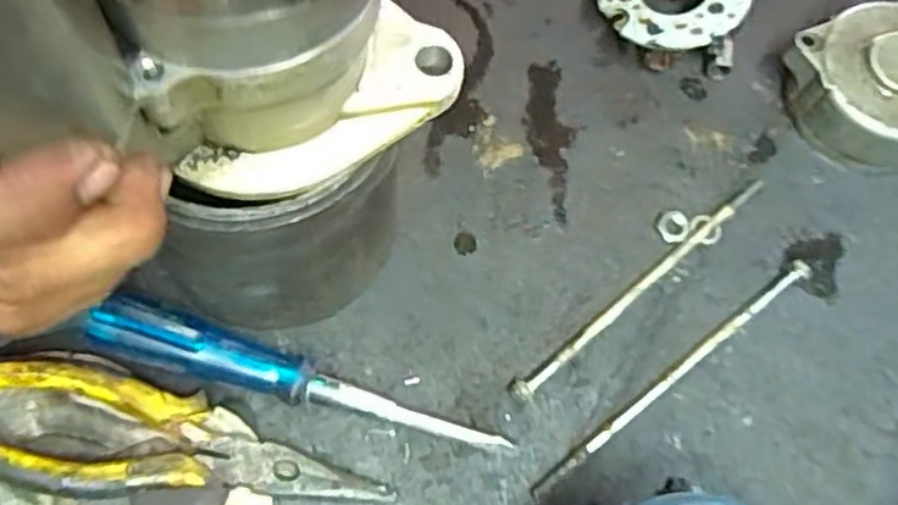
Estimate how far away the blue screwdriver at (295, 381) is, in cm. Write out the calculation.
Edge pixels: (98, 306), (511, 450)
Real span parallel to the image plane ≈ 19.2 cm
Span in pixels = √((511 − 98)² + (450 − 306)²) = 437 px
Focal length ≈ 820 px
Distance from the camera = focal length × real span / span in pixels = 820 × 19.2 / 437 = 36.0 cm
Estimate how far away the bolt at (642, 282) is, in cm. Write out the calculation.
Edge pixels: (514, 395), (763, 182)
Real span parallel to the image plane ≈ 15.6 cm
Span in pixels = √((763 − 514)² + (395 − 182)²) = 328 px
Distance from the camera = focal length × real span / span in pixels = 820 × 15.6 / 328 = 39.0 cm
